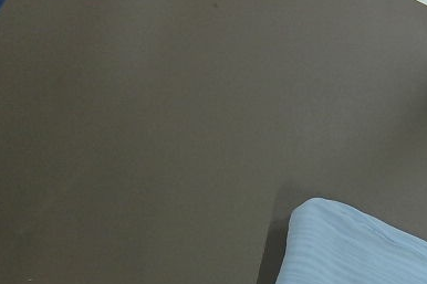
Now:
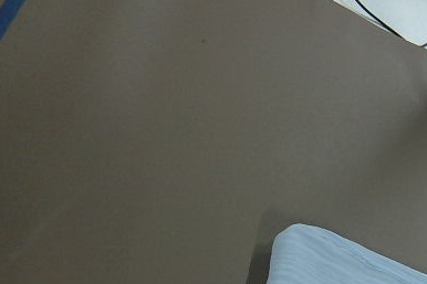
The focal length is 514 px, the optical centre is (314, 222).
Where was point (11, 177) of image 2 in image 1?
[17, 148]
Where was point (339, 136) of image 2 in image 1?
[357, 106]
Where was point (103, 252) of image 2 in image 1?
[114, 227]
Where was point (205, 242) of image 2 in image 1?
[219, 217]
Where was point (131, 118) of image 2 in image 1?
[140, 86]
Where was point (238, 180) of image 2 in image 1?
[253, 152]
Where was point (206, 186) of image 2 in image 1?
[220, 158]
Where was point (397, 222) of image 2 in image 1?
[418, 196]
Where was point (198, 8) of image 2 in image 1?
out of view
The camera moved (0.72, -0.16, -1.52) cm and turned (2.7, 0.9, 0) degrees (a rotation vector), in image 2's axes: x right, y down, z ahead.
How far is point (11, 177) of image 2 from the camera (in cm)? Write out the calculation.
Match in image 1: (17, 148)
Lens distortion: small
Corrected for the turn = (17, 148) rotated by (-2.7, -0.9, 0) degrees = (8, 172)
Disparity in y = 172 − 177 = -5 px, too small to triangulate
Depth by eye ≈ 29.8 cm
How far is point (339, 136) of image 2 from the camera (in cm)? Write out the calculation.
Match in image 1: (357, 106)
Lens distortion: small
Corrected for the turn = (357, 106) rotated by (-2.7, -0.9, 0) degrees = (349, 131)
Disparity in x = 349 − 339 = 10 px
Pixels from centre = 349 − 314 = 35 px
Depth = (focal length × move right − pixels from centre × move ahead) / disparity = (514 × 0.72 − 35 × (-1.52)) / 10 = (370.08 − (-53.2)) / 10 = 423.28 / 10 = 42.3 cm
